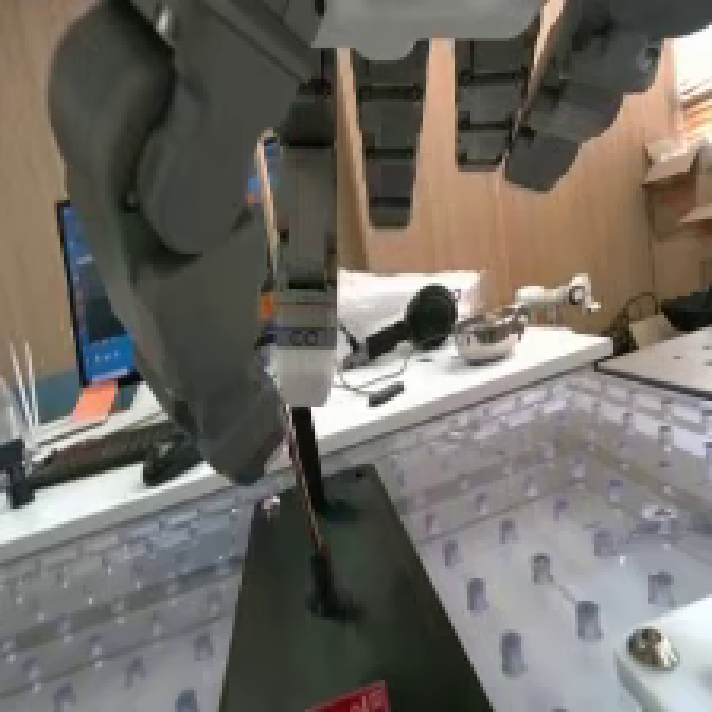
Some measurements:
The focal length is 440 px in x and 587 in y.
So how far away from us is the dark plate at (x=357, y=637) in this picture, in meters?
Roughly 0.131 meters.

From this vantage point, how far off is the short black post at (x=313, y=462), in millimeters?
Roughly 216 millimeters.

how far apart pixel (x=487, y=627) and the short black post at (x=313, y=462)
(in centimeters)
Roughly 10.5 centimeters.

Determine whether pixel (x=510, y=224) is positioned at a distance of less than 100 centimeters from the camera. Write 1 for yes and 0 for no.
0

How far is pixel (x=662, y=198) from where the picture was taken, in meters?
Roughly 2.733 meters.

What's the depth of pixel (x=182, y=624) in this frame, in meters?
Roughly 0.177 meters.

